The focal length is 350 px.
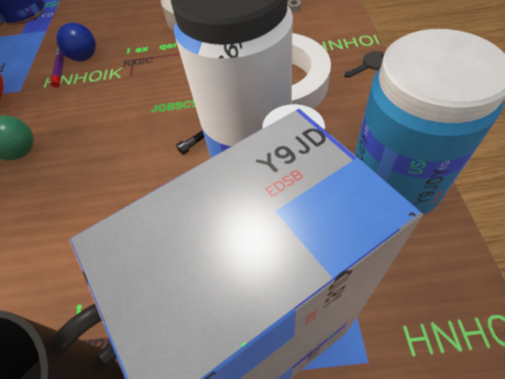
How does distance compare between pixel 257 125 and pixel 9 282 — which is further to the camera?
pixel 9 282

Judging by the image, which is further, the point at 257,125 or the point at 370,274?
the point at 257,125

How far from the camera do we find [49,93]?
15.75 inches

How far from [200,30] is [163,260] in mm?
137

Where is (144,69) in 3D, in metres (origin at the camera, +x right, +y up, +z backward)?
(-0.128, 0.142, -0.410)

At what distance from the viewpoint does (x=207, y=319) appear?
8.7 cm

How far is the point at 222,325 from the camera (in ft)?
0.282

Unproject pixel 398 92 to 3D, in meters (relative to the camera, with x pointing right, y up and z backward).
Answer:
(0.080, 0.053, -0.191)

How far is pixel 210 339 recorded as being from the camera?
8.4cm

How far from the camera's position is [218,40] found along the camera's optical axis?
18.7 centimetres

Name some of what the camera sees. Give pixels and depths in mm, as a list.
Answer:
- key [369,62]: 376 mm
- ball [76,42]: 398 mm

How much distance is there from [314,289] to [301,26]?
41.4cm

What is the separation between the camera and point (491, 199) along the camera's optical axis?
1.073 metres

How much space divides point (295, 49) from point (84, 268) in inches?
13.38

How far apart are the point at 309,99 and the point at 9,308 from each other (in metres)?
0.305

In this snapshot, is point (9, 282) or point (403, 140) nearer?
point (403, 140)

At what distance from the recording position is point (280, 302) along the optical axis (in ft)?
0.288

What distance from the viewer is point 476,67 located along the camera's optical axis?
0.189 metres
